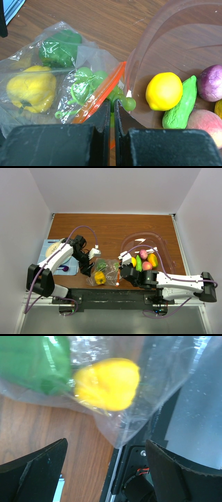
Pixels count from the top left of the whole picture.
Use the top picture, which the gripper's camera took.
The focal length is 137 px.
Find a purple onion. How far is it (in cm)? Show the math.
Location: (211, 83)
Edge pixels: (209, 66), (209, 101)
Size in pixels = 101 - 66 = 35 px
Physical size ≈ 7.3 cm
Depth = focal length · physical size / size in pixels = 137 · 7.3 / 35 = 28.6 cm
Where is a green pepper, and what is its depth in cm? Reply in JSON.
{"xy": [59, 48], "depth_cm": 23.9}
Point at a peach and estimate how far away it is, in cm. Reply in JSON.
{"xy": [208, 122], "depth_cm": 24.7}
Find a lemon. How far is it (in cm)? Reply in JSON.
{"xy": [163, 90], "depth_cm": 25.0}
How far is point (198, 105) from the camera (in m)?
0.316
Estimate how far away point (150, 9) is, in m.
0.361
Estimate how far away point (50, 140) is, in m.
0.031
